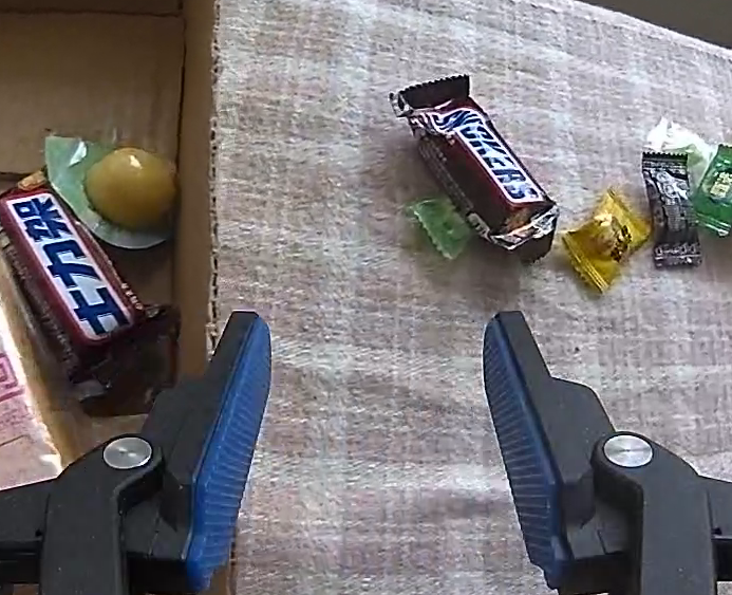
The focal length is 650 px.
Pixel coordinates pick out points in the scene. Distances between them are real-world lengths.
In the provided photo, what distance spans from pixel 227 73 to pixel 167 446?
19.6 centimetres

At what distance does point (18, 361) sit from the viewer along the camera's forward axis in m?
0.150

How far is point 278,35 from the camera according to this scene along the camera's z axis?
254 mm

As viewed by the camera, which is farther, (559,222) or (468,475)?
(559,222)

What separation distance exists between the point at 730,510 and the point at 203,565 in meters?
0.067

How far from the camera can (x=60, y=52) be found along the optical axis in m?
0.223

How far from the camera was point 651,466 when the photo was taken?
0.255 feet

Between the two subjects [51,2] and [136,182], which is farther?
[51,2]

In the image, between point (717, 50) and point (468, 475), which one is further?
point (717, 50)

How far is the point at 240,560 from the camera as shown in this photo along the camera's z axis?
188 mm

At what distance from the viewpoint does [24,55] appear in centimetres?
21.9

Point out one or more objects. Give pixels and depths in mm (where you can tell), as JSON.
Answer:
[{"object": "yellow ball sweet", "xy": [129, 185], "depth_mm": 194}, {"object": "cardboard box", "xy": [201, 137]}, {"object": "dark candy bar", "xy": [69, 270], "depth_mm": 182}]

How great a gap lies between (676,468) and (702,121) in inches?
11.28

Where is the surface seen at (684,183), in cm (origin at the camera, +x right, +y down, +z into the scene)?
(14.8, -4.8, 27.2)

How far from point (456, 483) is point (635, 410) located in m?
0.081

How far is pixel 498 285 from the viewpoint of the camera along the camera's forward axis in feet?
0.796

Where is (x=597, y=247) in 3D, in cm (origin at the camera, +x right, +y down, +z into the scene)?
(9.2, -1.8, 24.8)

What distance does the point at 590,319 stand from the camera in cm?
24.8
